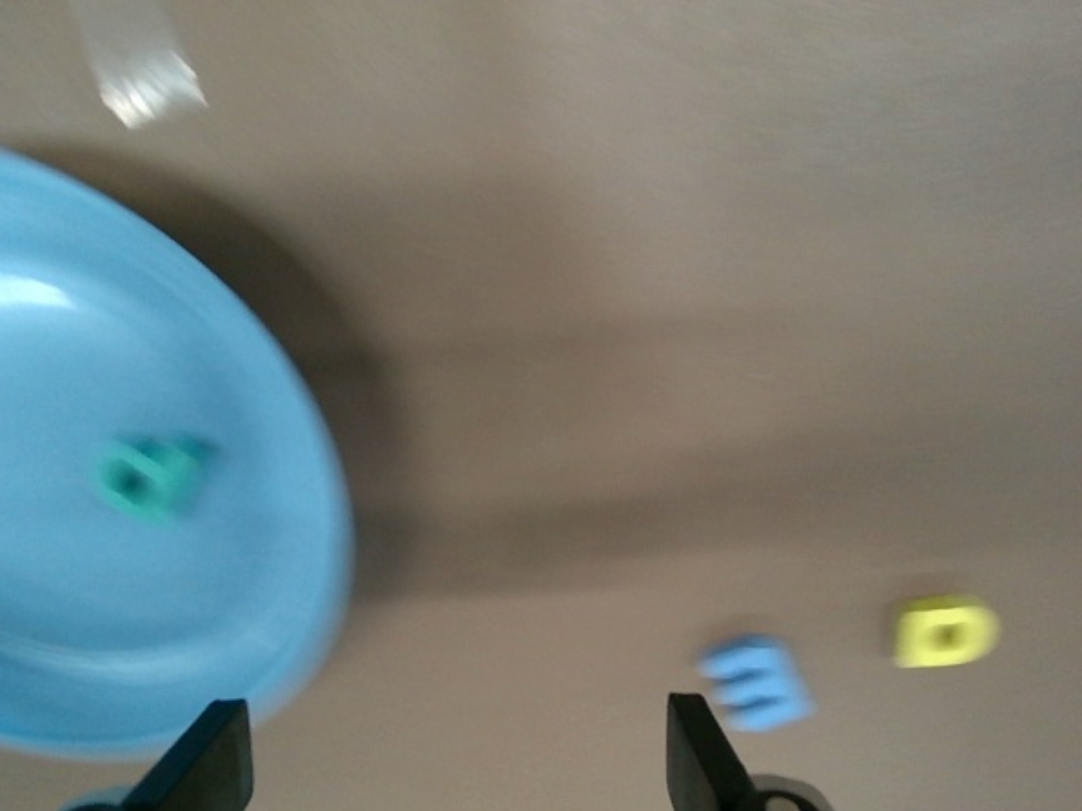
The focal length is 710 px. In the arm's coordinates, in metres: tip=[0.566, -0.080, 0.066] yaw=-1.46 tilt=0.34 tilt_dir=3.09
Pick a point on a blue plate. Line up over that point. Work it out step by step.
Blue plate: pixel (29, 599)
Where the gripper would land: (486, 540)
Error right in the picture ≈ -0.160 m
Error up in the picture ≈ -0.022 m
Picture right, in the arm's axes = (cos(yaw), sin(yaw)) = (cos(-1.46), sin(-1.46)) = (0.111, -0.994)
Picture up, in the arm's axes = (-sin(yaw), cos(yaw)) = (0.994, 0.111)
Move = error right × picture right + error up × picture up = -0.160 × (0.111, -0.994) + (-0.022) × (0.994, 0.111) = (-0.040, 0.157) m
Target = tip + move = (0.566, -0.080) + (-0.040, 0.157) = (0.526, 0.077) m
Length of the move = √((-0.040)² + 0.157²) = 0.162 m
Lined up before moving (within 0.02 m)? 0.162 ≥ 0.02, so no
